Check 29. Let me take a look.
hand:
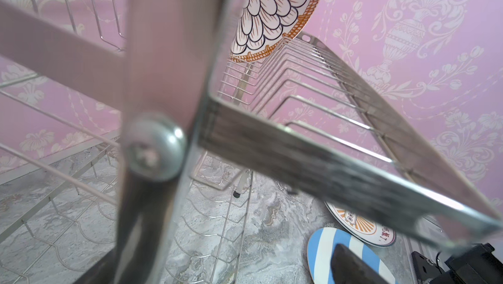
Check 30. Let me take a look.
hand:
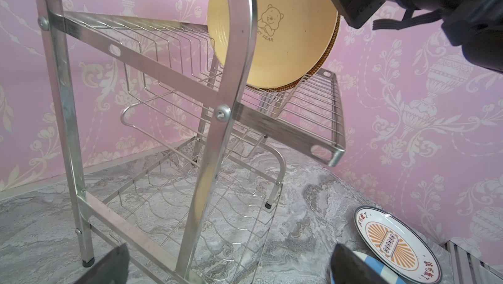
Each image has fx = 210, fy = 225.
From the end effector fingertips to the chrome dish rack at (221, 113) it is 7 centimetres.
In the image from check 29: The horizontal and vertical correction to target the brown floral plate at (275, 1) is 5 centimetres to the right and 11 centimetres up.
